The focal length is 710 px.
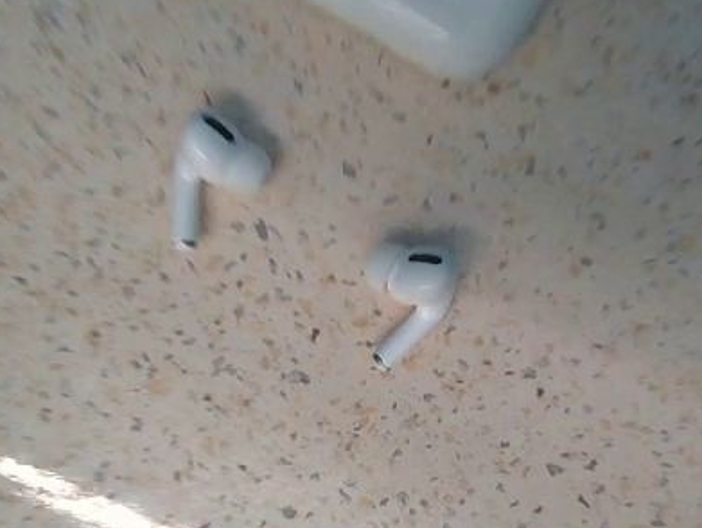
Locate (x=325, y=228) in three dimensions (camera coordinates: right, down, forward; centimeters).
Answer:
(-0.6, -0.8, 17.9)

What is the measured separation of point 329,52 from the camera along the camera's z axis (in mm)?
178

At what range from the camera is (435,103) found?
176mm

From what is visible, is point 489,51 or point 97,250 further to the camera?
point 97,250

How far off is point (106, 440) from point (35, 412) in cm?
2.0

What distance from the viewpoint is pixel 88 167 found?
0.184 m

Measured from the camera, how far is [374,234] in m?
0.178

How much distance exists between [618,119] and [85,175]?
0.437 ft

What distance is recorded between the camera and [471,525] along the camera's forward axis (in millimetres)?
179

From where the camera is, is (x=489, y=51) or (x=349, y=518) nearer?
(x=489, y=51)

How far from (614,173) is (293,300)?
8.7 cm

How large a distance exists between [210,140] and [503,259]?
7.5 cm

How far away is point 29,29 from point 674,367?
182 millimetres

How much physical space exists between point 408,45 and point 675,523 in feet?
0.455

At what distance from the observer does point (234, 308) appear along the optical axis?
18.2cm

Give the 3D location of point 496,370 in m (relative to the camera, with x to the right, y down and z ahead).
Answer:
(0.037, 0.027, 0.177)

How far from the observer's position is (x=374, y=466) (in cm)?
18.1

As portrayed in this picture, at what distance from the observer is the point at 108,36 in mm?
182

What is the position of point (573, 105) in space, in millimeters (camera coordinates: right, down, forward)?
(55, -39, 173)

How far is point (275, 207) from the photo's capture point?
18.0 cm
